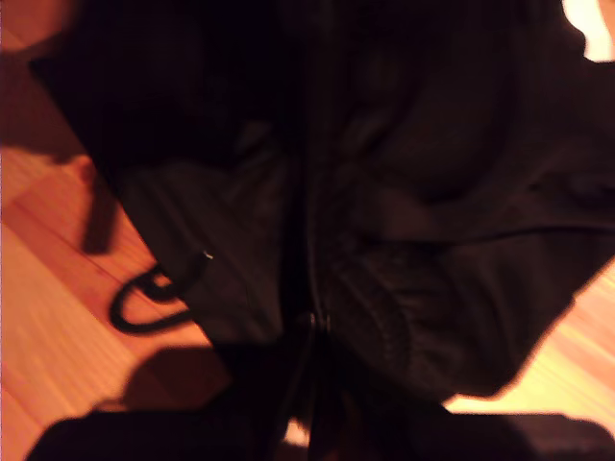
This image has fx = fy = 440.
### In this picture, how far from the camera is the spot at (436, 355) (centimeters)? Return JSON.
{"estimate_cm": 20.9}

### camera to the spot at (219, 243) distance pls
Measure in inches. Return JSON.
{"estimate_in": 9.4}

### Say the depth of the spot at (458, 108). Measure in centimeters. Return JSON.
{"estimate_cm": 26.5}

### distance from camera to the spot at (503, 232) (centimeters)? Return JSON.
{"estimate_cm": 24.0}

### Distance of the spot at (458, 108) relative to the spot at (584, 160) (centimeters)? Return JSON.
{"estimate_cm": 8.0}

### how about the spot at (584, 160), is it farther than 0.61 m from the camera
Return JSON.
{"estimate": false}

